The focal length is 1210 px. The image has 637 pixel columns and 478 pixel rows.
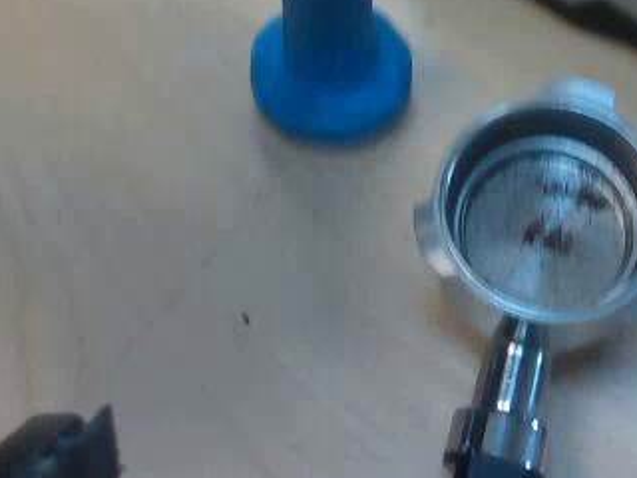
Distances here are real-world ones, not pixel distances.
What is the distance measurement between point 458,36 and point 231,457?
0.513 ft

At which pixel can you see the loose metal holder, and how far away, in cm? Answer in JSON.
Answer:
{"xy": [552, 224], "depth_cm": 31.5}

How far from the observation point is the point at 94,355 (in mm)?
352

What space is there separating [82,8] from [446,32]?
0.393ft

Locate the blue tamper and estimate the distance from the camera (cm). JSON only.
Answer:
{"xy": [329, 38], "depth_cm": 34.8}

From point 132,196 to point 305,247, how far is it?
0.06 meters

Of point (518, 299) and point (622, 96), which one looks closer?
point (518, 299)

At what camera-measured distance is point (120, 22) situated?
1.324ft

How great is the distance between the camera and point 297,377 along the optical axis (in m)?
0.35

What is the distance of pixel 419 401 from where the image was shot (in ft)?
1.12

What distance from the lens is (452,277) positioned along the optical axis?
293 mm

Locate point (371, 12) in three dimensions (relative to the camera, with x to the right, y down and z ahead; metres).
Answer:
(0.015, -0.067, 0.355)

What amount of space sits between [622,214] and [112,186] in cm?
15.6

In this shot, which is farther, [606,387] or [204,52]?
[204,52]

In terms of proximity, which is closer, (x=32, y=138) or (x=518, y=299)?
(x=518, y=299)

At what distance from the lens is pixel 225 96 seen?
1.279ft

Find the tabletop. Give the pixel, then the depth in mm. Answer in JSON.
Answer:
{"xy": [10, 158], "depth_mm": 382}

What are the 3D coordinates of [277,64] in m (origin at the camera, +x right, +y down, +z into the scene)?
(-0.012, -0.053, 0.372)

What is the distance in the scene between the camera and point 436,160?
14.82 inches

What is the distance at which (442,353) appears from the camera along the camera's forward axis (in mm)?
348
